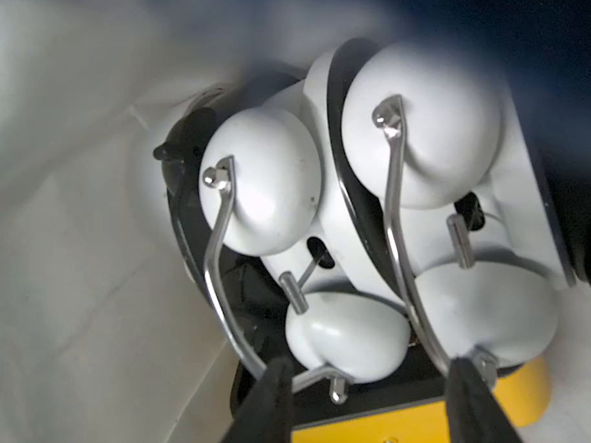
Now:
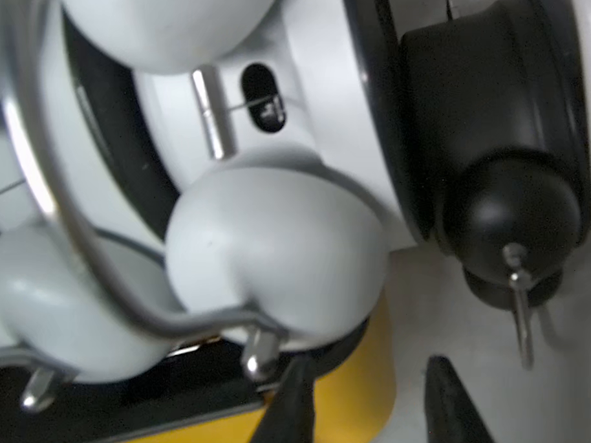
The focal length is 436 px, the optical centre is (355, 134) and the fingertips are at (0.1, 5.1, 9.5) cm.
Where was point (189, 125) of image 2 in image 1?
[422, 234]
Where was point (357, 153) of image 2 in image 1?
[538, 248]
